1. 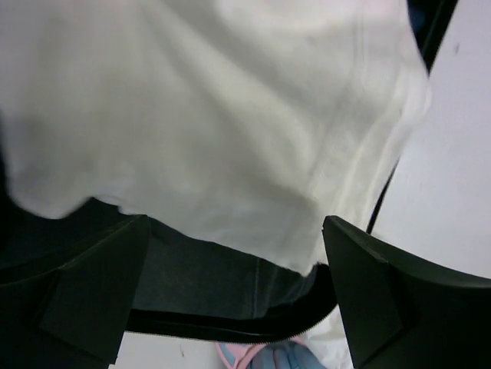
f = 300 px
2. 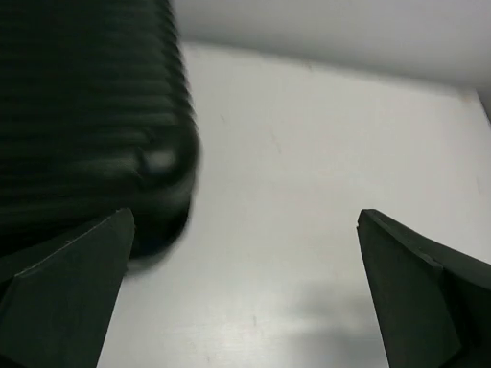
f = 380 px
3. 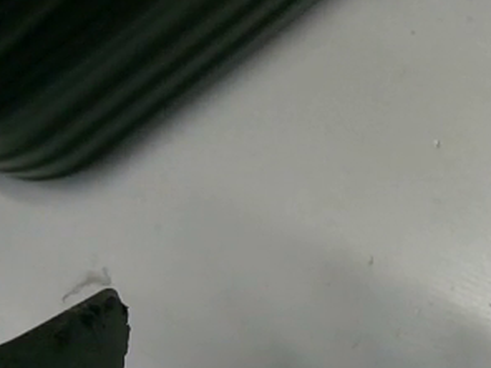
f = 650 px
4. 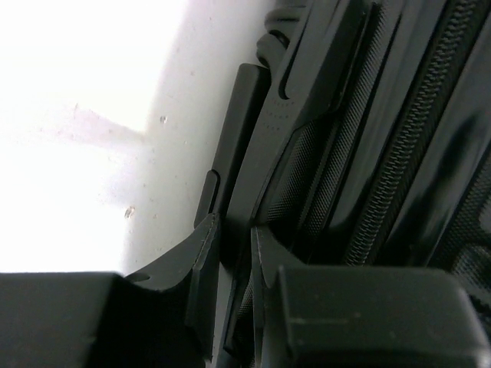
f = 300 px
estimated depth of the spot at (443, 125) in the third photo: 300 mm
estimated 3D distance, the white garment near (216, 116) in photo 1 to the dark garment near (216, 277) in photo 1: 110 mm
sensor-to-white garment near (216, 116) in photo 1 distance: 165 mm
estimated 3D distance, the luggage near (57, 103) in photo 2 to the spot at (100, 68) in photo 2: 55 mm
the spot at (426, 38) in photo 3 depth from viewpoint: 313 mm
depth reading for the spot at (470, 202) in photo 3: 286 mm
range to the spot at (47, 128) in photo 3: 284 mm
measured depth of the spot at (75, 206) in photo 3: 356 mm
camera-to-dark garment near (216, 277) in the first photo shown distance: 208 mm
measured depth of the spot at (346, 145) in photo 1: 165 mm
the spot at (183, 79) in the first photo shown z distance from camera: 162 mm
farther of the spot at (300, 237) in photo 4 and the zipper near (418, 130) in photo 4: the spot at (300, 237) in photo 4
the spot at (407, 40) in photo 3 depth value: 317 mm
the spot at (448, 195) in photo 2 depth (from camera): 689 mm
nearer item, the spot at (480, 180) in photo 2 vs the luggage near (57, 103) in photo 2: the luggage near (57, 103) in photo 2
